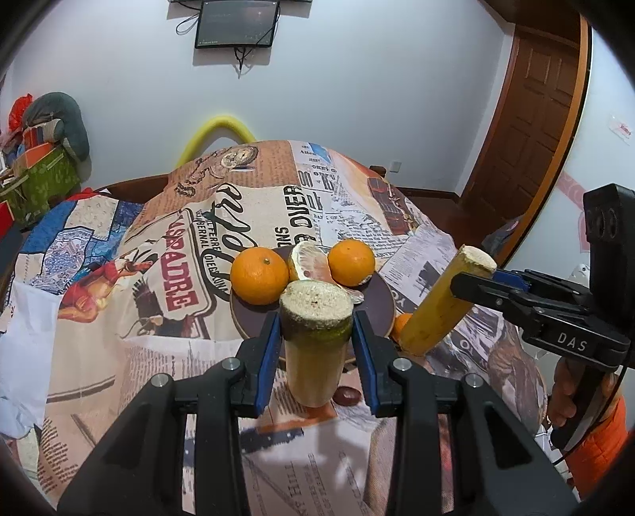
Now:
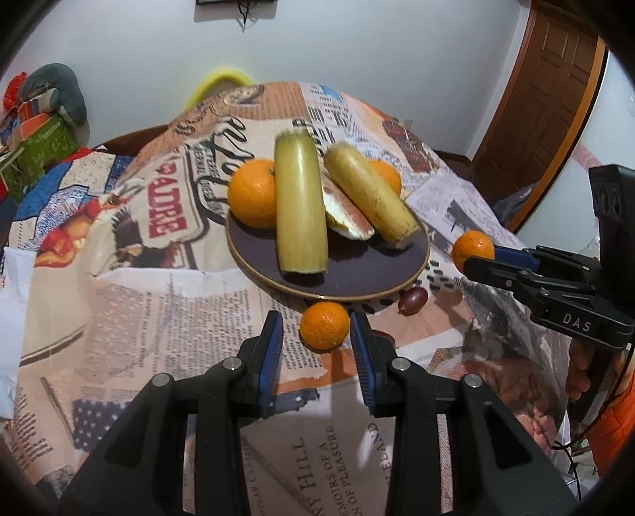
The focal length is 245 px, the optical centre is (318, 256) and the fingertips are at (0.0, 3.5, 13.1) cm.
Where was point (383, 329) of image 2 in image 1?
[354, 384]
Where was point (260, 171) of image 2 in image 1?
[256, 260]
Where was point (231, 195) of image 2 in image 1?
[233, 276]
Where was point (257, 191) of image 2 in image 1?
[255, 279]
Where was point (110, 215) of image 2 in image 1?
[129, 283]
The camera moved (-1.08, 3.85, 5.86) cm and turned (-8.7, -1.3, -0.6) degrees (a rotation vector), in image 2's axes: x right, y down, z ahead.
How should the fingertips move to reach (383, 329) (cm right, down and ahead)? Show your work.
Same point in image 1: (354, 384)
Lens distortion: noticeable, but triangulation still works here
Without the rotation = (354, 384) rotated by (8.7, 1.3, 0.6) degrees = (356, 341)
Disparity in x = 356 - 383 = -27 px
Pixels from centre = 356 - 318 = 38 px
Depth = (focal length * move right - pixels from centre * move ahead) / disparity = (245 * (-1.08) - 38 * 5.86) / (-27) = (-264.6 - 222.68) / (-27) = -487.28 / (-27) = 18.0 cm
Right of the camera: about 5.1 cm
Down from the camera: about 5.7 cm
Offset = (right, down, depth) - fingertips = (5.1, 5.7, 18.0) - (0.0, 3.5, 13.1) = (5.1, 2.2, 4.9) cm
Is that point where the fingertips would close? no
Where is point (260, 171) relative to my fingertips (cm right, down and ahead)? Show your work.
Same point in image 1: (256, 260)
Lens distortion: too large to triangulate
Depth by eye: about 19.3 cm
Right of the camera: about -4.9 cm
Down from the camera: about -7.1 cm
Offset = (right, down, depth) - fingertips = (-4.9, -7.1, 19.3) - (0.0, 3.5, 13.1) = (-4.9, -10.6, 6.2) cm
Is that point where the fingertips would close? no
